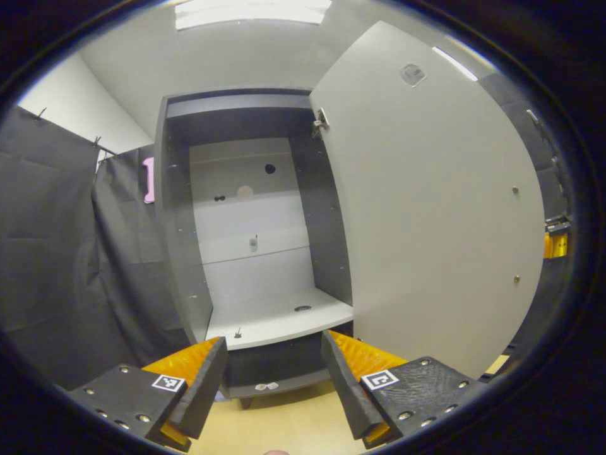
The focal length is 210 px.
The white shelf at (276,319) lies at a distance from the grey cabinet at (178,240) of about 33.5 centimetres.
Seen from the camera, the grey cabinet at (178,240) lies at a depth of 36.2 centimetres.
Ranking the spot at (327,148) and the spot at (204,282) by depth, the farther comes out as the spot at (204,282).
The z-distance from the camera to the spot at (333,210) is 52.5 centimetres.
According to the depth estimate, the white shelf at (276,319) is 48.1 centimetres from the camera.
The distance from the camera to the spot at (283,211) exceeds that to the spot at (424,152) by 47.7 centimetres.
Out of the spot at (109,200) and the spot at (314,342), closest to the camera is the spot at (314,342).
